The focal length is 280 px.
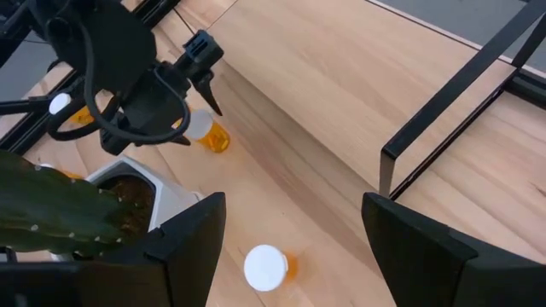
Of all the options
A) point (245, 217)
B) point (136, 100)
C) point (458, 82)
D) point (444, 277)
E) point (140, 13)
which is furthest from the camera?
point (140, 13)

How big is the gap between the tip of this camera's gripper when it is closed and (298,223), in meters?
0.258

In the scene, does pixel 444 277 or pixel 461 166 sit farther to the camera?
pixel 461 166

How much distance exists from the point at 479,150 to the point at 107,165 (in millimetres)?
425

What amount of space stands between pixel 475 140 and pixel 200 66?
32.6cm

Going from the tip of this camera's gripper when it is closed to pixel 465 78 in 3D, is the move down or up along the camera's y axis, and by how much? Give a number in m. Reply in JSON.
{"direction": "up", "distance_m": 0.067}

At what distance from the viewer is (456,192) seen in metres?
0.308

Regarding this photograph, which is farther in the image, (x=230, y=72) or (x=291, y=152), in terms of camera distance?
(x=230, y=72)

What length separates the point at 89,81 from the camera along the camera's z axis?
199mm

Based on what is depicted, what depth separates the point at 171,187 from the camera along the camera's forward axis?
313 millimetres

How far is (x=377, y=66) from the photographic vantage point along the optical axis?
1.145 ft

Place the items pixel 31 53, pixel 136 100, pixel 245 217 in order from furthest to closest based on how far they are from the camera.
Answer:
1. pixel 31 53
2. pixel 245 217
3. pixel 136 100

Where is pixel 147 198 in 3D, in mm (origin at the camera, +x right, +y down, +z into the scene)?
(-131, 46, 295)

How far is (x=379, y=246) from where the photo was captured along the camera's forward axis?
0.093m

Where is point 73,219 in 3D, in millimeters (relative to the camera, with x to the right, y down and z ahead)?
(-158, 52, 221)

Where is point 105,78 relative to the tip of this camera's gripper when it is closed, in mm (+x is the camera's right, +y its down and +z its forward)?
(-138, -78, 104)

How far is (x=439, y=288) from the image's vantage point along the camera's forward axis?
6.5 cm

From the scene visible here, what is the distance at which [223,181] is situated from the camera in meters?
0.416

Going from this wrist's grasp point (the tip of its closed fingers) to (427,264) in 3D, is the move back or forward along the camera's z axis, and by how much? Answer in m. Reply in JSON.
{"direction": "back", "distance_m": 0.040}

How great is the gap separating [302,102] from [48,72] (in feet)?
2.322

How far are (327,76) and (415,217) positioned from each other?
0.314 m

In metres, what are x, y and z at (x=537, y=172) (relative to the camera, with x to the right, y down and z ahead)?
(0.283, 0.018, 0.290)

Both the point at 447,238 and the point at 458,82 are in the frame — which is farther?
the point at 458,82

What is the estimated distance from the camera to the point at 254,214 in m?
0.381

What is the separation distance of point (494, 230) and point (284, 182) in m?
0.238

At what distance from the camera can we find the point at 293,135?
0.404 m

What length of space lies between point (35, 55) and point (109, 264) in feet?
3.277
